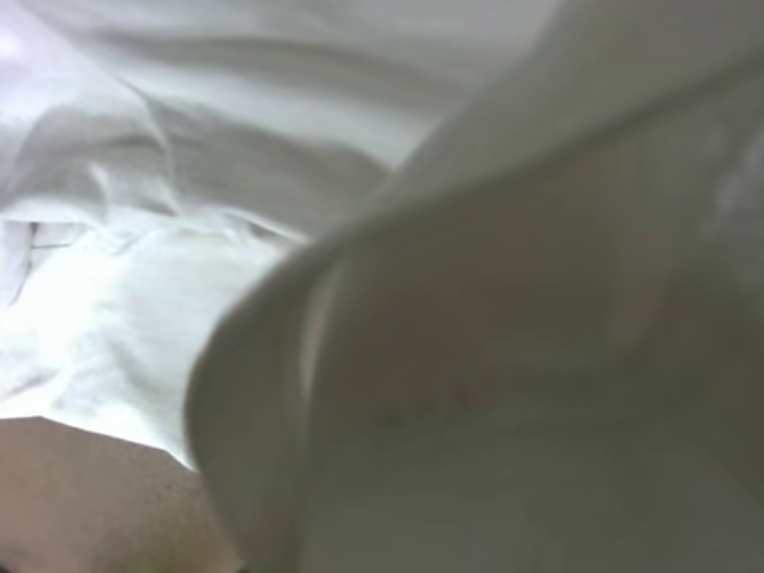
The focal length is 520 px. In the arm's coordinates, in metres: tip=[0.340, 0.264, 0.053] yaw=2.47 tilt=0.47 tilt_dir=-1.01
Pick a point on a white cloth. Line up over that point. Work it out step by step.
White cloth: pixel (136, 137)
Where the gripper would land: (481, 353)
Offset right in the picture ≈ -0.128 m
Offset up in the picture ≈ 0.058 m
Picture right, in the arm's axes = (cos(yaw), sin(yaw)) = (cos(2.47), sin(2.47)) = (-0.783, 0.622)
Picture up, in the arm's axes = (-sin(yaw), cos(yaw)) = (-0.622, -0.783)
Move = offset right × picture right + offset up × picture up = -0.128 × (-0.783, 0.622) + 0.058 × (-0.622, -0.783) = (0.064, -0.125) m
New position = tip + move = (0.340, 0.264) + (0.064, -0.125) = (0.404, 0.139) m
Length of the move = √(0.064² + (-0.125)²) = 0.140 m
Already lined up (within 0.02 m)? 0.140 ≥ 0.02, so no
